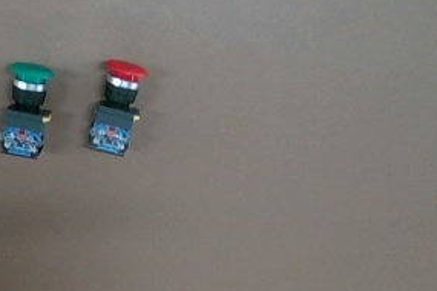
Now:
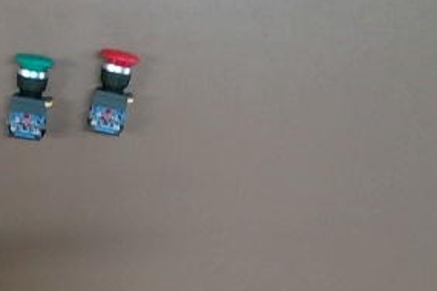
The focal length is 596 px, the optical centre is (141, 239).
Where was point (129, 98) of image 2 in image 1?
[135, 115]
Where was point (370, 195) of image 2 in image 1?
[389, 222]
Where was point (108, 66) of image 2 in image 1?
[113, 80]
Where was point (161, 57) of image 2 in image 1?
[171, 70]
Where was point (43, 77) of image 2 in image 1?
[41, 90]
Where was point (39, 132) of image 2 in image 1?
[35, 149]
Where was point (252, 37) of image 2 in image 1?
[270, 51]
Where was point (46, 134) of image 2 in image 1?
[43, 150]
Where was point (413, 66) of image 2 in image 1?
out of view
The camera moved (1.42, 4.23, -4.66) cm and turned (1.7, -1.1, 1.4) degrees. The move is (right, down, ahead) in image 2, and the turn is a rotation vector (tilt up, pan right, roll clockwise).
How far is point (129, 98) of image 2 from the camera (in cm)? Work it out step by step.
Same point in image 1: (135, 115)
Lens distortion: small
With the camera's turn undone = (135, 115) rotated by (-1.7, 1.1, -1.4) degrees = (144, 133)
Parallax in y = 133 - 98 = 35 px
Pixels from centre = 133 - 239 = -106 px
Depth = (focal length * move down - pixels from centre * move ahead) / parallax = (596 * 4.23 - (-106) * (-4.66)) / 35 = (2521.08 - 493.96) / 35 = 2027.12 / 35 = 57.9 cm
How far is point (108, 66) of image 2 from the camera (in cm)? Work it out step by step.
Same point in image 1: (113, 80)
Lens distortion: small
With the camera's turn undone = (113, 80) rotated by (-1.7, 1.1, -1.4) degrees = (121, 99)
Parallax in y = 99 - 66 = 33 px
Pixels from centre = 99 - 239 = -140 px
Depth = (focal length * move down - pixels from centre * move ahead) / parallax = (596 * 4.23 - (-140) * (-4.66)) / 33 = (2521.08 - 652.4) / 33 = 1868.68 / 33 = 56.6 cm
